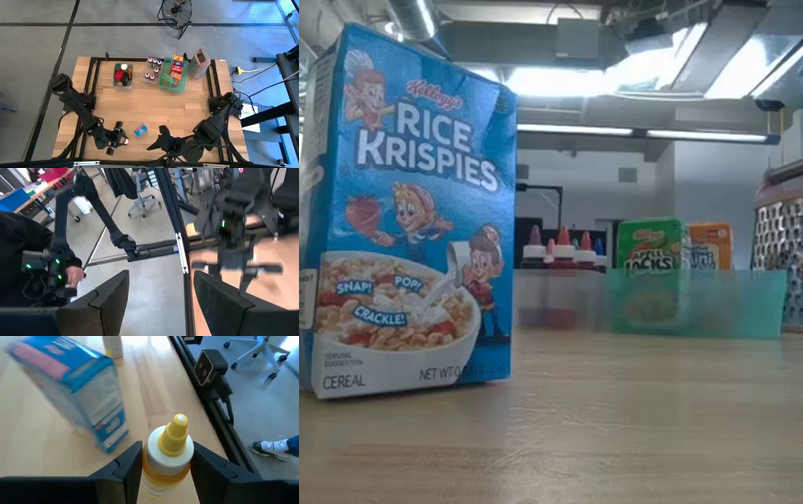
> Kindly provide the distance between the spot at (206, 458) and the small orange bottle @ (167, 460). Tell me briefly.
2.0 cm or so.
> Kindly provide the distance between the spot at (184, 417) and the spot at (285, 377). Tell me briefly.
209.8 cm or so.
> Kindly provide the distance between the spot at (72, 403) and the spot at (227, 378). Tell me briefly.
167.8 cm or so.
